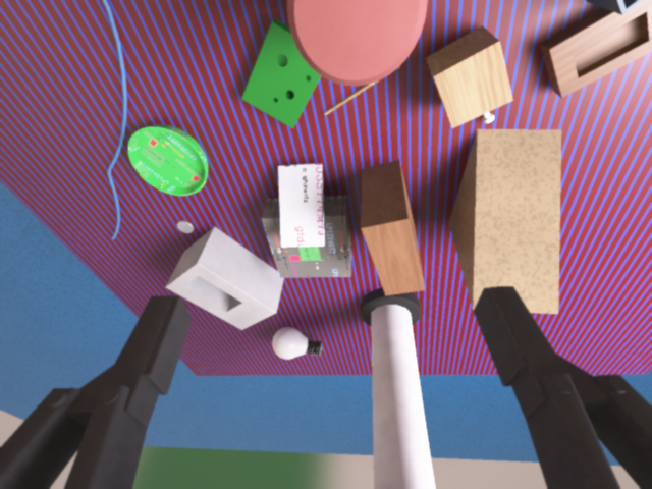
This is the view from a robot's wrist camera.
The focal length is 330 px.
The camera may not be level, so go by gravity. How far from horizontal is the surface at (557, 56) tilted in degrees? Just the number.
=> 1
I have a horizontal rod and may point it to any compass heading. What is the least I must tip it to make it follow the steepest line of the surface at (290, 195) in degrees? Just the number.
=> 42
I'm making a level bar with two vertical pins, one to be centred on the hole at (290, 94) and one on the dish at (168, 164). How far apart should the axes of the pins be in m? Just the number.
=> 0.16
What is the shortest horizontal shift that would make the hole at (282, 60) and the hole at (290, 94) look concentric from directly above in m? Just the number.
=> 0.03
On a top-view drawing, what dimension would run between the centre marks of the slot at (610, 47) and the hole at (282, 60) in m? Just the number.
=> 0.25
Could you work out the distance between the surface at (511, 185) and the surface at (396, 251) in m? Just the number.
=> 0.12
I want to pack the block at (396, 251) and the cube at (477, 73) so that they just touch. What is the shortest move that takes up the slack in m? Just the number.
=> 0.06
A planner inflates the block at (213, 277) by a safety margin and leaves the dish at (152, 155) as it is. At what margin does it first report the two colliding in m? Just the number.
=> 0.06
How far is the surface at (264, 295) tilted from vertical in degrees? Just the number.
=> 0
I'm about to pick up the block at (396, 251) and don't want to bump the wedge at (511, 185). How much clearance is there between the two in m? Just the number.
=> 0.04
